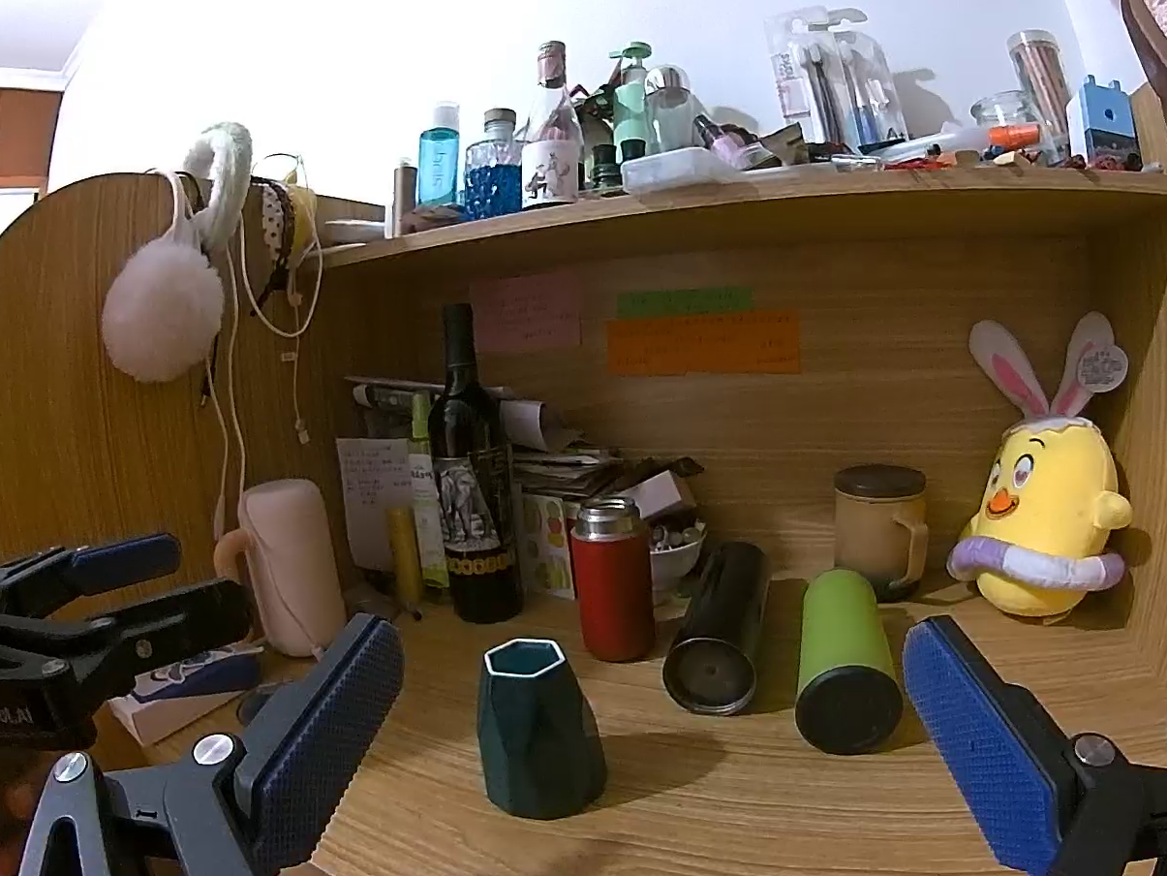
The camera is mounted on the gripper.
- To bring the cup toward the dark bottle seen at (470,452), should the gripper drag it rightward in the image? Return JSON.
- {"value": "yes"}
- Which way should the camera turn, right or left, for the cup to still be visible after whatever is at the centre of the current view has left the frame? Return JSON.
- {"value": "left"}
